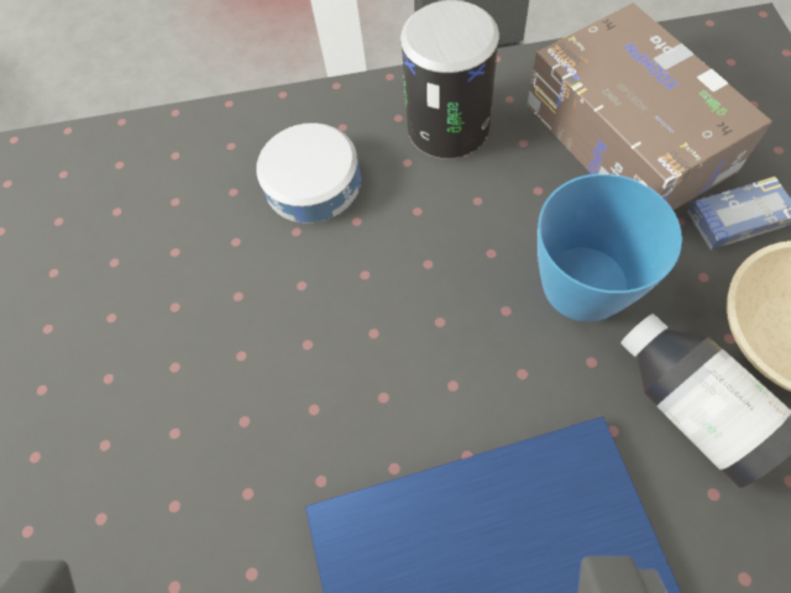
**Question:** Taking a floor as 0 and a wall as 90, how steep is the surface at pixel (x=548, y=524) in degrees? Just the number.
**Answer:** 0

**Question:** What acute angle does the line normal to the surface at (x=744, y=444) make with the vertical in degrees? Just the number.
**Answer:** 39

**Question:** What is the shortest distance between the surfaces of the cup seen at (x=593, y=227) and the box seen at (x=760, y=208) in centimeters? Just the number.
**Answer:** 7

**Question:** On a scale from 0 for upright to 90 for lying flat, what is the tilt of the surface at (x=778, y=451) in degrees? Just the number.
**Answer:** 72

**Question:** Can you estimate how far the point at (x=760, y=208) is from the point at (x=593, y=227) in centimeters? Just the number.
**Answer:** 14

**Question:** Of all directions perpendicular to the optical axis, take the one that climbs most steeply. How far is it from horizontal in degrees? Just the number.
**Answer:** 26

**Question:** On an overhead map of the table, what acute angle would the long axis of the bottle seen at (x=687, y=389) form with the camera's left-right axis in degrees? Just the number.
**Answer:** 53

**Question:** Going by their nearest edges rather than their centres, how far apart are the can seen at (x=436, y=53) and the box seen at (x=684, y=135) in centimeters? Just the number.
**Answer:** 4

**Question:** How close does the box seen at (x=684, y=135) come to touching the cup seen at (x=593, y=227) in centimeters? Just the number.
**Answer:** 3

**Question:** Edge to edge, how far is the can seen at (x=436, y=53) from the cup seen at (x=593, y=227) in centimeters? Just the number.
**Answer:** 11

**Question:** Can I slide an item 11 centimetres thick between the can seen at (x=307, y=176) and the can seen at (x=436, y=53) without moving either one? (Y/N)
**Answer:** N.

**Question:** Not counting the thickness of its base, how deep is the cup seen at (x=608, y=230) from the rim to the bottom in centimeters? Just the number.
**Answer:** 8

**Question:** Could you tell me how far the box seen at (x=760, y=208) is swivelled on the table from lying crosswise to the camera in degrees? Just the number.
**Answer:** 17

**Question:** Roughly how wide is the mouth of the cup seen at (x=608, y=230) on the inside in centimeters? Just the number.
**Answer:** 9

